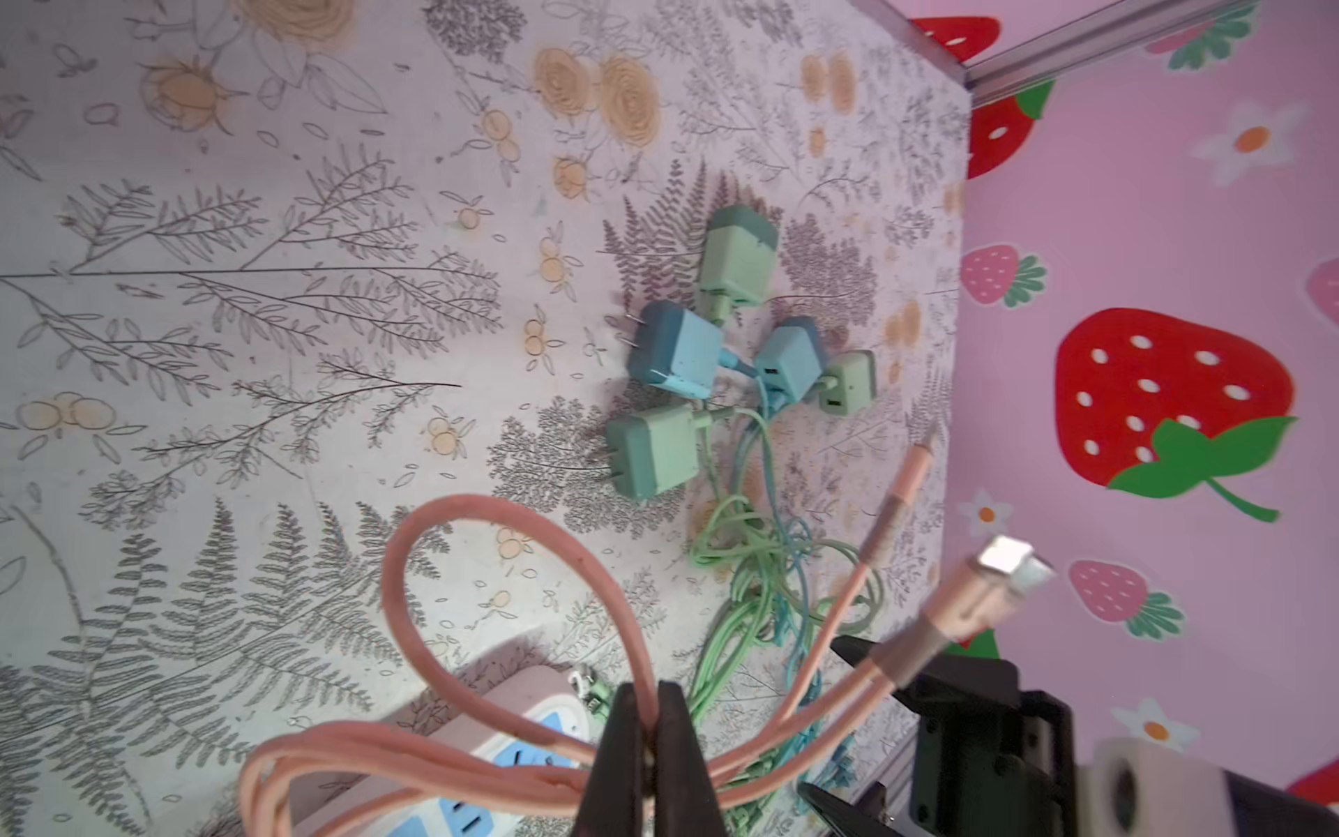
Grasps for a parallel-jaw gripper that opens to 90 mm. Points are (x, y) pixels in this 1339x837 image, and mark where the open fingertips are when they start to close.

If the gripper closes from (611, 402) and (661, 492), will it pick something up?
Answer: Yes

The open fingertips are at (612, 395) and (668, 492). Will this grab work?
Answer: Yes

